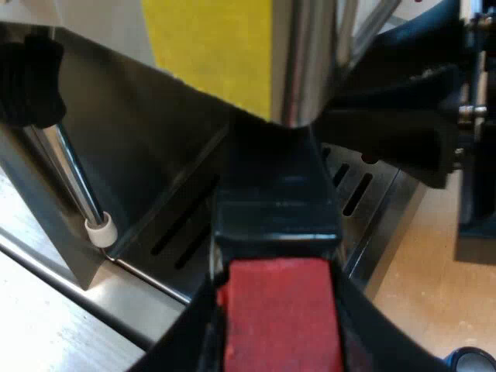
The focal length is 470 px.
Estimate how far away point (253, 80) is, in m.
0.081
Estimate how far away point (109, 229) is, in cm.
22.3
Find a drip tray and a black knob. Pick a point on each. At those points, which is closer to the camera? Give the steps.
Drip tray: at (364, 186), depth ≈ 29.6 cm
Black knob: at (30, 77), depth ≈ 14.2 cm
Depths: 14.2 < 29.6
Answer: black knob
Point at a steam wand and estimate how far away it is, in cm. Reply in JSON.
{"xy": [74, 171], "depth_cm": 19.5}
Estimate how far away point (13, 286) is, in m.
0.253
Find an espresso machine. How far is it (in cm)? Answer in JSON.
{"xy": [155, 155], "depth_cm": 25.6}
